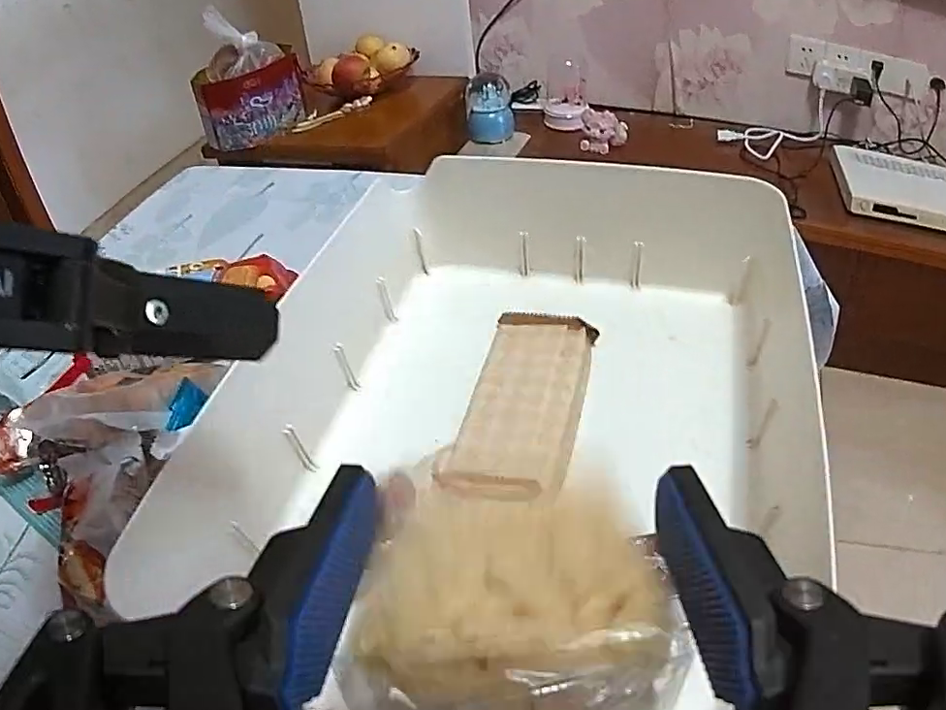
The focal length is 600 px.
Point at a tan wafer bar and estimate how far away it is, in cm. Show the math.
Pixel: (528, 402)
Opposite edges: (471, 395), (580, 420)
Apparent size = √((580 - 471)² + (420 - 395)²) = 112 px
Physical size ≈ 5.9 cm
Depth = focal length · physical size / apparent size = 600 · 5.9 / 112 = 31.6 cm
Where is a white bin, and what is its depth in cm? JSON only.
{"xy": [611, 183], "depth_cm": 34.2}
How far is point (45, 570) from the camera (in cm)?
24.4
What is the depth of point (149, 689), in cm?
6.1
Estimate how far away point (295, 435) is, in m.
0.276
